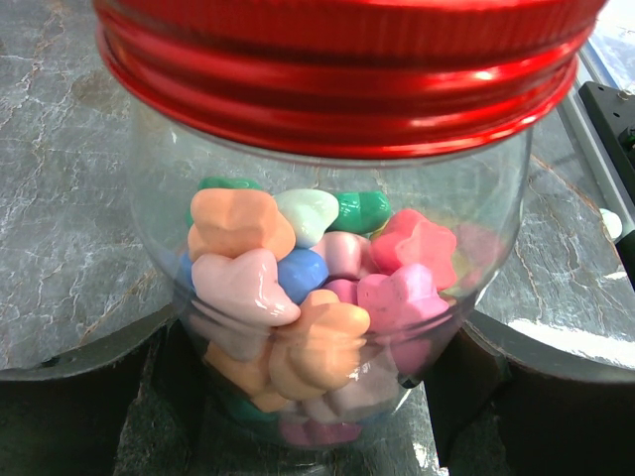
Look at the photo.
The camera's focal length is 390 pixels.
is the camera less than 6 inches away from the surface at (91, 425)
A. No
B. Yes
B. Yes
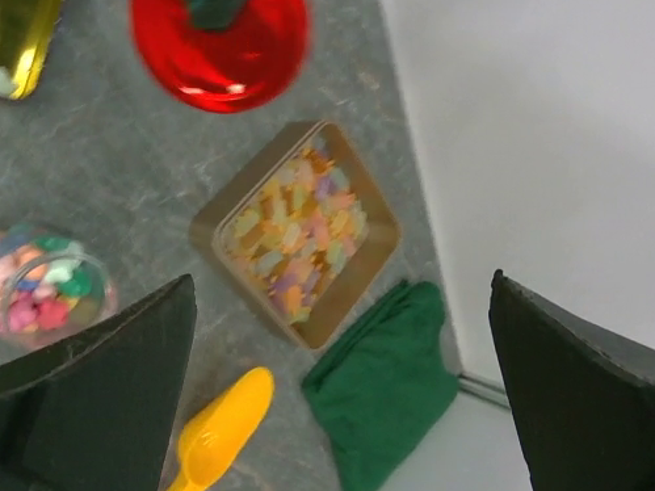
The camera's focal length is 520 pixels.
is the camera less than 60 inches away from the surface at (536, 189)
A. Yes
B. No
A. Yes
